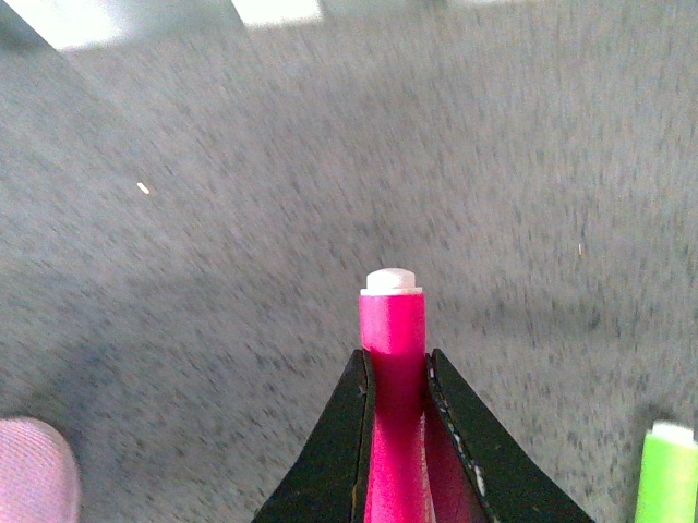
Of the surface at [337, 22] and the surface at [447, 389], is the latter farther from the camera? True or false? False.
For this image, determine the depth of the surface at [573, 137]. 7.7 inches.
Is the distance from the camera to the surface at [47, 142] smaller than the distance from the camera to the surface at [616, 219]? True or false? False.
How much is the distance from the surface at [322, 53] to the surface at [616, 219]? 6.8 inches.
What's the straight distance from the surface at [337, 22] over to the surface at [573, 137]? 5.8 inches.
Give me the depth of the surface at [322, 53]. 9.6 inches.
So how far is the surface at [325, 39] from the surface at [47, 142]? 7.2 inches.
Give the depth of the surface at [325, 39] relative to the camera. 9.7 inches.
